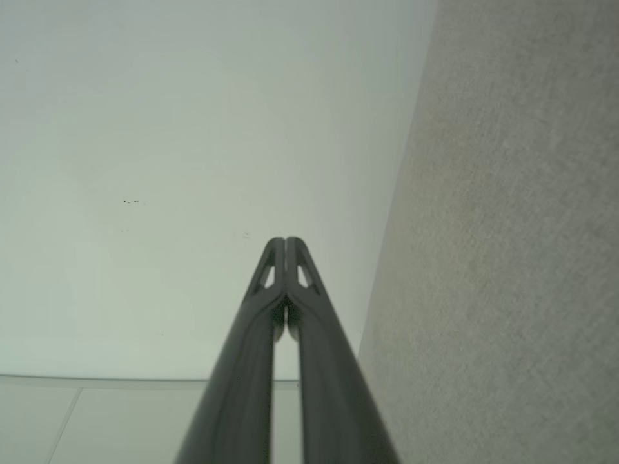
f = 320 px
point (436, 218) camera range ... 0.287 metres.
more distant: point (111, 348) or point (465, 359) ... Point (111, 348).
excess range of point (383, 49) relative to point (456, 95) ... 0.263 metres.
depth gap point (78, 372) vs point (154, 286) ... 0.147 metres.
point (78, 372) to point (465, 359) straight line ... 1.172 metres.
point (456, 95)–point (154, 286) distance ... 0.797 metres.
